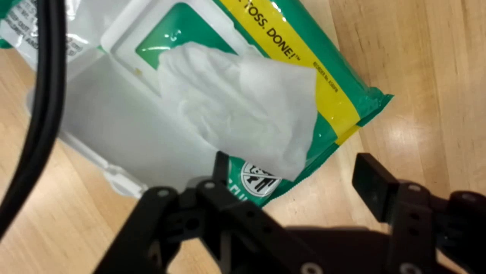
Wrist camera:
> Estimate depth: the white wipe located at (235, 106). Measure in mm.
Around 145 mm.
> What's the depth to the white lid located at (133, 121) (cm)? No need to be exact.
About 15 cm from the camera.
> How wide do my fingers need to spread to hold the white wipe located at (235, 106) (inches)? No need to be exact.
About 3 in across.
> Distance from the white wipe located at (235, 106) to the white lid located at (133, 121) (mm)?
~58 mm
